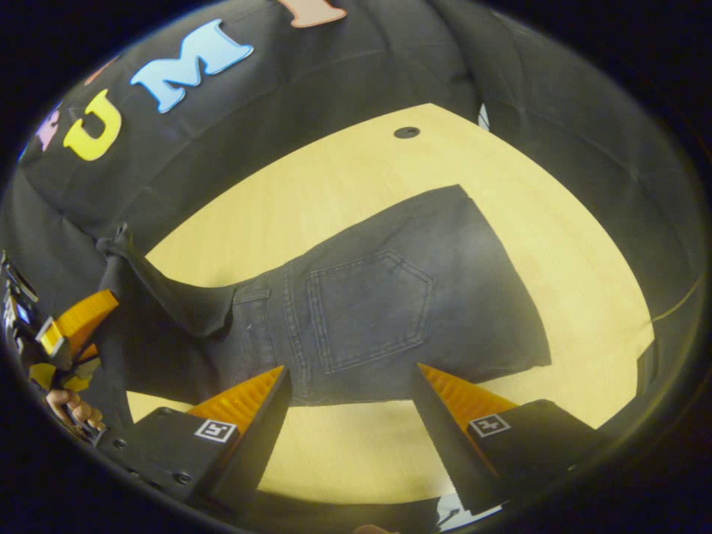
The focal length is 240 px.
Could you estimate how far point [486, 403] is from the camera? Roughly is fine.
About 82 mm
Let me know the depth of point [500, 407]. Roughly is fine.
About 76 mm
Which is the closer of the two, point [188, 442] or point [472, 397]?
Point [188, 442]
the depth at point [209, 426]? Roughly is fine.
About 56 mm
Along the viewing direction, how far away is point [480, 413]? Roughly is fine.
About 75 mm
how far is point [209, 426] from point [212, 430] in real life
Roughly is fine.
About 4 mm
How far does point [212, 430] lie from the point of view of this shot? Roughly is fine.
About 53 mm
